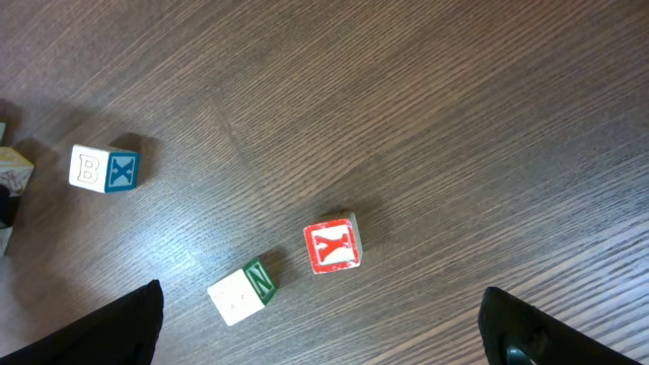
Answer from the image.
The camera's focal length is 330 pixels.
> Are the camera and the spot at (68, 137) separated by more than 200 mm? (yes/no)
yes
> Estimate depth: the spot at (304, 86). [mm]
approx. 226 mm
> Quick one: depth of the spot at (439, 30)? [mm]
approx. 208 mm
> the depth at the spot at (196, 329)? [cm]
approx. 25.5 cm
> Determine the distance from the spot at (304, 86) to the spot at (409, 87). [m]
approx. 0.070 m
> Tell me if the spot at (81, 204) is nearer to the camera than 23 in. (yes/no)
yes
